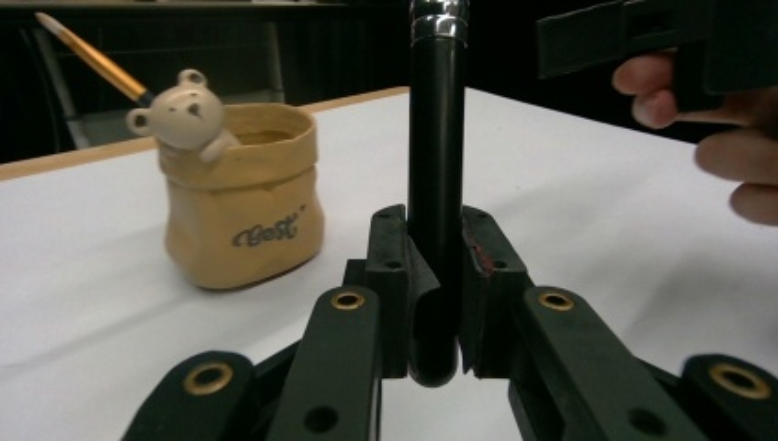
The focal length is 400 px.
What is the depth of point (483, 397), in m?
0.16
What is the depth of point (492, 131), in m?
0.44
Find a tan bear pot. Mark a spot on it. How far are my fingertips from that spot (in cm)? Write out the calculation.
Where the fingertips would meet: at (423, 247), depth ≈ 11.4 cm
Tan bear pot: at (244, 234), depth ≈ 19.0 cm
Ahead = object depth - fingertip depth = 19.0 - 11.4 = 7.6 cm
Right of the fingertips ≈ -7.9 cm
Down from the fingertips ≈ -0.1 cm
Total distance = sqrt(ahead^2 + right^2 + down^2) = sqrt(7.6^2 + (-7.9)^2 + (-0.1)^2) = 11.0 cm
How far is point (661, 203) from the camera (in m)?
0.31
